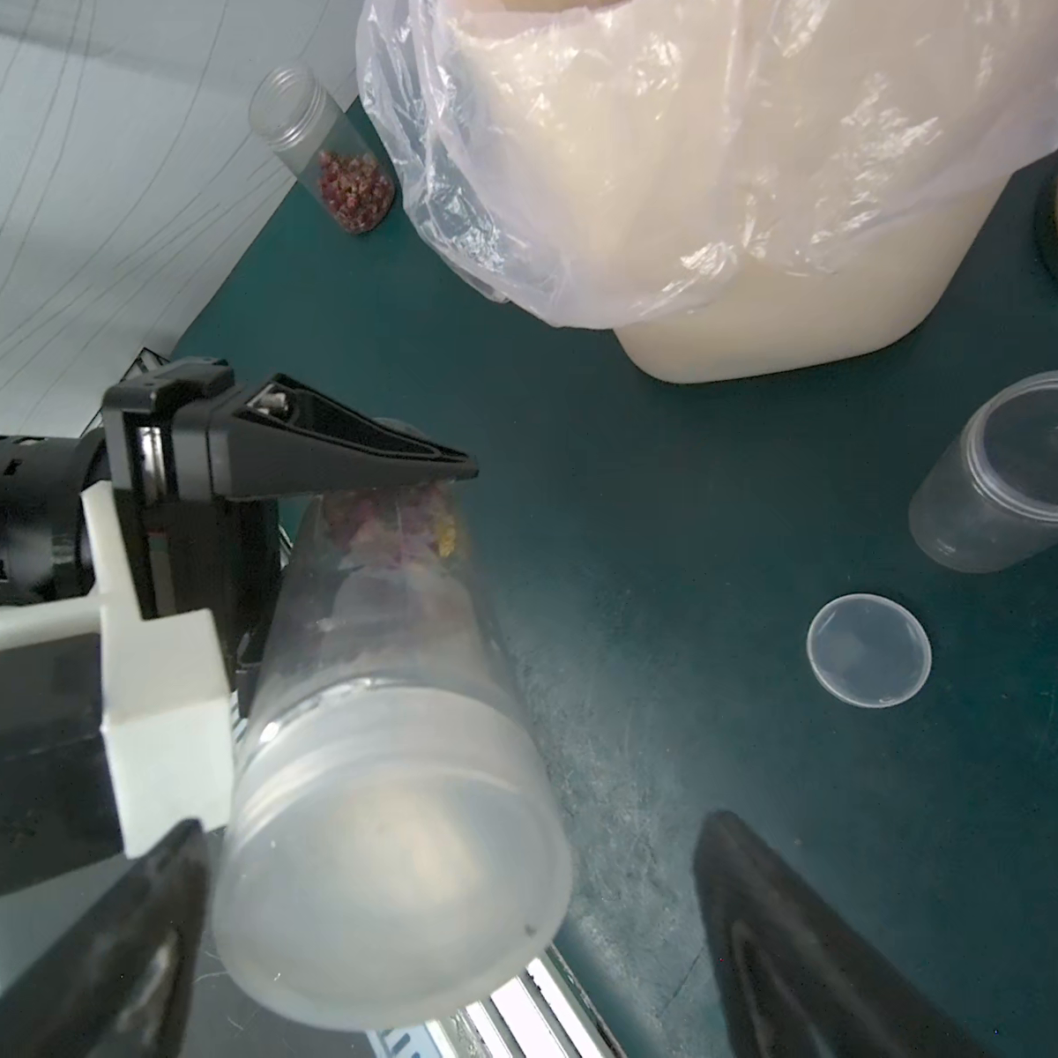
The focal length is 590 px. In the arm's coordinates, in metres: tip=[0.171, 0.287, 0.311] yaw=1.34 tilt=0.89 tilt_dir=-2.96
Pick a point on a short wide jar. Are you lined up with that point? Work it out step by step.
Short wide jar: at (1037, 468)
Spot straight below the gripper: (452, 852)
Error right in the image ≈ 0.156 m
Error up in the image ≈ 0.109 m
Image right, in the arm's axes = (cos(yaw), sin(yaw)) = (cos(1.34), sin(1.34)) = (0.229, 0.973)
Image up, in the arm's axes = (-sin(yaw), cos(yaw)) = (-0.973, 0.229)
Move = error right * image right + error up * image up = 0.156 * (0.229, 0.973) + 0.109 * (-0.973, 0.229) = (-0.070, 0.177) m
Goal = tip + move = (0.171, 0.287) + (-0.070, 0.177) = (0.101, 0.464) m
Distance to move = sqrt((-0.070)^2 + 0.177^2) = 0.190 m
Lined up (within 0.02 m)? 0.190 >= 0.02, so no
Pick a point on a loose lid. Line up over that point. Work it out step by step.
Loose lid: at (869, 649)
Spot straight below the gripper: (452, 852)
Error right in the image ≈ 0.104 m
Error up in the image ≈ 0.057 m
Image right, in the arm's axes = (cos(yaw), sin(yaw)) = (cos(1.34), sin(1.34)) = (0.229, 0.973)
Image up, in the arm's axes = (-sin(yaw), cos(yaw)) = (-0.973, 0.229)
Move = error right * image right + error up * image up = 0.104 * (0.229, 0.973) + 0.057 * (-0.973, 0.229) = (-0.032, 0.114) m
Goal = tip + move = (0.171, 0.287) + (-0.032, 0.114) = (0.139, 0.401) m
Distance to move = sqrt((-0.032)^2 + 0.114^2) = 0.118 m
Lined up to begin with (within 0.02 m)? 0.118 >= 0.02, so no
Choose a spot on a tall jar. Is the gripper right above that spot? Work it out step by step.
Tall jar: at (386, 659)
Spot straight below the gripper: (452, 852)
Error right in the image ≈ -0.008 m
Error up in the image ≈ 0.028 m
Image right, in the arm's axes = (cos(yaw), sin(yaw)) = (cos(1.34), sin(1.34)) = (0.229, 0.973)
Image up, in the arm's axes = (-sin(yaw), cos(yaw)) = (-0.973, 0.229)
Move = error right * image right + error up * image up = -0.008 * (0.229, 0.973) + 0.028 * (-0.973, 0.229) = (-0.029, -0.001) m
Goal = tip + move = (0.171, 0.287) + (-0.029, -0.001) = (0.142, 0.286) m
Distance to move = sqrt((-0.029)^2 + (-0.001)^2) = 0.029 m
Lined up (within 0.02 m)? 0.029 >= 0.02, so no
